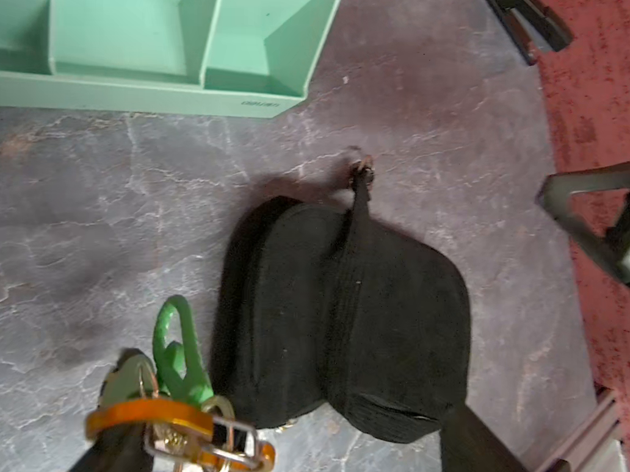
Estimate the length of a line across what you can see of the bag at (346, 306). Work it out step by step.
True size ≈ 18.0 cm
Opposite edges: (335, 408), (362, 164)
Apparent size = √((362 - 335)² + (408 - 164)²) = 245 px
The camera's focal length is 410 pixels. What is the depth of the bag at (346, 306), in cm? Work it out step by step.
Depth = focal length × true size / apparent size = 410 × 18.0 / 245 = 30.1 cm
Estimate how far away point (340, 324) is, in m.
0.28
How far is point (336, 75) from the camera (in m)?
0.39
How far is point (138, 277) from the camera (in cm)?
25.3
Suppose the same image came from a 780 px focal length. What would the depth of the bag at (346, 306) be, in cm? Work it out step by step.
Depth = focal length × true size / apparent size = 780 × 18.0 / 245 = 57.3 cm
